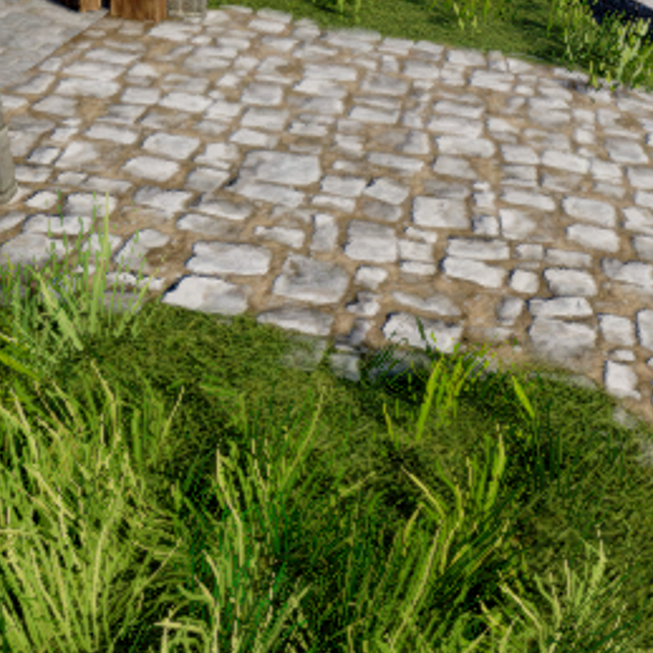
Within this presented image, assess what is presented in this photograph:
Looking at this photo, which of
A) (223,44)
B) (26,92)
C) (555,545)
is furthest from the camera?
(223,44)

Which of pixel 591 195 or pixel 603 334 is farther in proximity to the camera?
pixel 591 195

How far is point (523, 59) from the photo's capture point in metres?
7.11

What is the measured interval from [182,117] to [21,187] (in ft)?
4.31

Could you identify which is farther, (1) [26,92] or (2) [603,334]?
(1) [26,92]

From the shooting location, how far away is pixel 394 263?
14.7ft

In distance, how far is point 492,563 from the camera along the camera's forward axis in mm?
3030

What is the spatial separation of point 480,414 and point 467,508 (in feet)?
1.85

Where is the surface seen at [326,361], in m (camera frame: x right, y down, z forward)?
(0.02, 0.15, 3.82)

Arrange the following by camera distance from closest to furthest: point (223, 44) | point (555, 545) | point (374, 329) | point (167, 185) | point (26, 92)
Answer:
point (555, 545)
point (374, 329)
point (167, 185)
point (26, 92)
point (223, 44)

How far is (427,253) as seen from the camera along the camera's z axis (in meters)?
4.60

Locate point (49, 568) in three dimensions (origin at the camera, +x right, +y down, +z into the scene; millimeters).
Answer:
(-854, 751, 2721)

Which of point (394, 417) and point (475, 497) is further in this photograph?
point (394, 417)

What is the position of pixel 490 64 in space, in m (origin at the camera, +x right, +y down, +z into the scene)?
(1.49, -2.36, 6.95)

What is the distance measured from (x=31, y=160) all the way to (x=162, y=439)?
2635mm

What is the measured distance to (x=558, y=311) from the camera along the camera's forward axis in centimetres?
422

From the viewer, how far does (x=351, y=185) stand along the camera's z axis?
512cm

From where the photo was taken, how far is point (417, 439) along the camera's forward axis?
11.3 ft

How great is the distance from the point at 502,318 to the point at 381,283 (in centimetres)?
67

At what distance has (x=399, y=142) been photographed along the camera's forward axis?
18.4ft

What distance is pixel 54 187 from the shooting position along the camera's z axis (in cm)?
488

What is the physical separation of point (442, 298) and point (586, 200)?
1.55 meters

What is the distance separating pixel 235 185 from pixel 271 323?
1365mm
